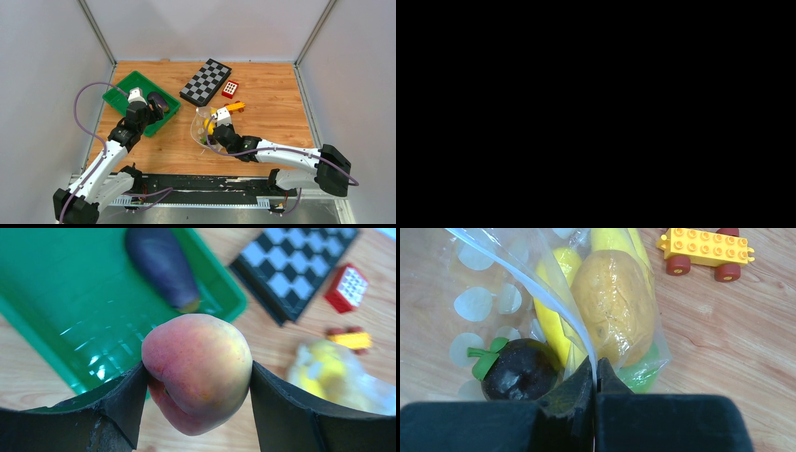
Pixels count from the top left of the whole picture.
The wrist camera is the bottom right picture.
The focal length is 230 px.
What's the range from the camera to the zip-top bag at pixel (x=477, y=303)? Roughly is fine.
243 millimetres
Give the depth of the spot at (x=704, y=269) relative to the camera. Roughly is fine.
281 millimetres
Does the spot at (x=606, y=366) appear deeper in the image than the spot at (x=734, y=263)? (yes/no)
no
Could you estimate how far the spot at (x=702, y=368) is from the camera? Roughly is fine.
266 millimetres
